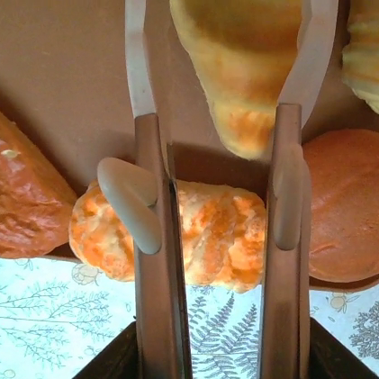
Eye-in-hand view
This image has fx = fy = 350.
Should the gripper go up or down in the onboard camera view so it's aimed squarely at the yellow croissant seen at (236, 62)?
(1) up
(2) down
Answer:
(1) up
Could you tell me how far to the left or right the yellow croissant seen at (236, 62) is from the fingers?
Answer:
right 0.7 centimetres
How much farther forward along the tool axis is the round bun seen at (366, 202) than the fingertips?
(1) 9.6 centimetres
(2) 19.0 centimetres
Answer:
(1) 9.6 centimetres
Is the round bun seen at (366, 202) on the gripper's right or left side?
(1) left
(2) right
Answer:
(2) right
